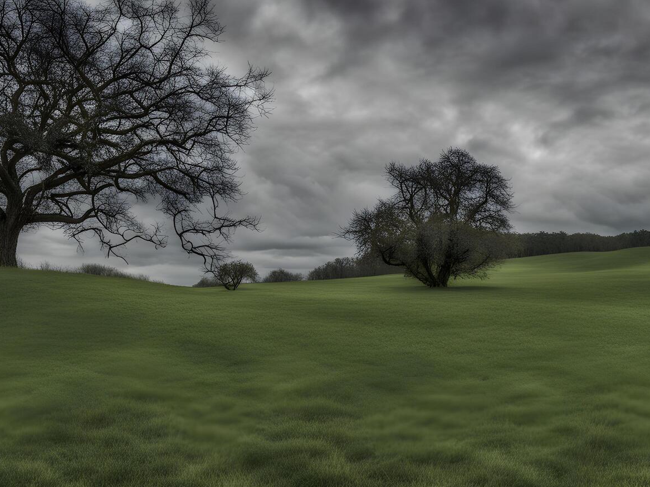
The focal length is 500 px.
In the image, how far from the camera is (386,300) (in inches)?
904

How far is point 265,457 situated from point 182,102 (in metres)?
23.9

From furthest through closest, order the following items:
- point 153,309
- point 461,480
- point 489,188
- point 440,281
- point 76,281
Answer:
point 489,188
point 440,281
point 76,281
point 153,309
point 461,480

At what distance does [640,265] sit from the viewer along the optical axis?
57117 millimetres

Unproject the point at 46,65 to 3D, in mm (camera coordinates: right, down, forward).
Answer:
(-14304, -9146, 25326)

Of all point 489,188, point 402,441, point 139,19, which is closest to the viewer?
point 402,441

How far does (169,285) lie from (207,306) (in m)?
10.7

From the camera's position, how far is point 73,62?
25031mm

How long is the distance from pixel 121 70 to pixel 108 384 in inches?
907

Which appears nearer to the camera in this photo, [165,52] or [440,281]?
[165,52]

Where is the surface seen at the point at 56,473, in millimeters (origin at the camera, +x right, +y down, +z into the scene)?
(-3134, 2686, 5749)

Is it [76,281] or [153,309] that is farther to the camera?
[76,281]

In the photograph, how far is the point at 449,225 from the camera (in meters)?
29.9

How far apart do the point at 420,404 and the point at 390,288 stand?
24.4 meters

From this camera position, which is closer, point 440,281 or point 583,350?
point 583,350

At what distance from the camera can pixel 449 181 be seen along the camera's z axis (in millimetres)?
46582

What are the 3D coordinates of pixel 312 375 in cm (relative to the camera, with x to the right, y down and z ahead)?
(-26, 267, 1003)

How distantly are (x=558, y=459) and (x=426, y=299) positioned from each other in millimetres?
16871

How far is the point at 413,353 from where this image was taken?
478 inches

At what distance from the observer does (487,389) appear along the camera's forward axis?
31.1 feet

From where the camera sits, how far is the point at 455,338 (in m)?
13.9

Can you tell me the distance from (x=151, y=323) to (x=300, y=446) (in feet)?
30.1

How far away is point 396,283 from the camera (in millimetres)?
37900
